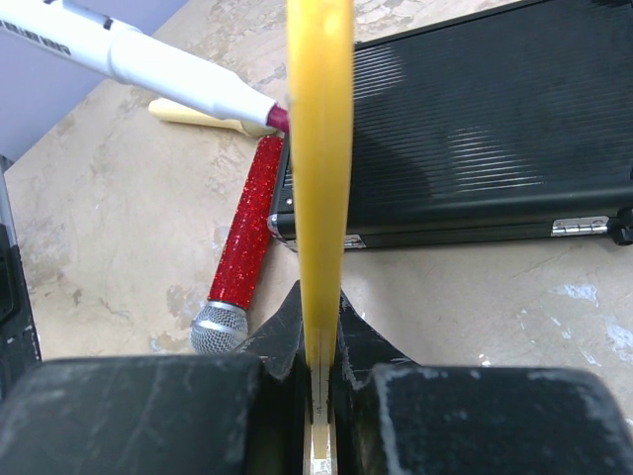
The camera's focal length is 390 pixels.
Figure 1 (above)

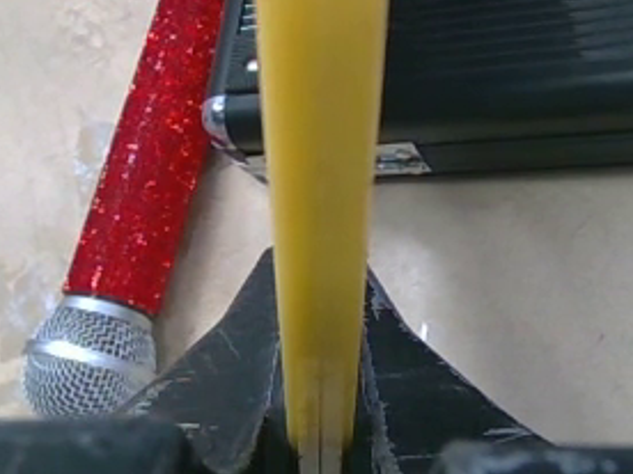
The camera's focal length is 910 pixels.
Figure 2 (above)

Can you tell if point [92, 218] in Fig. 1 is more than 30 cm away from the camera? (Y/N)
Y.
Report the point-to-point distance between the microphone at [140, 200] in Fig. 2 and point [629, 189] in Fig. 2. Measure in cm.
19 cm.
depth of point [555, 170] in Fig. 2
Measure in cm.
33 cm.
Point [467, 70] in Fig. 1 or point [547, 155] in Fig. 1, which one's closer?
Point [547, 155] in Fig. 1.
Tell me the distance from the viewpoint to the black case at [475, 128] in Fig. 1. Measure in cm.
29 cm.
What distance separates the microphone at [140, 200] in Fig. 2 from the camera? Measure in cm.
36 cm.
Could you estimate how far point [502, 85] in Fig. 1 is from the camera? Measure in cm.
29 cm.
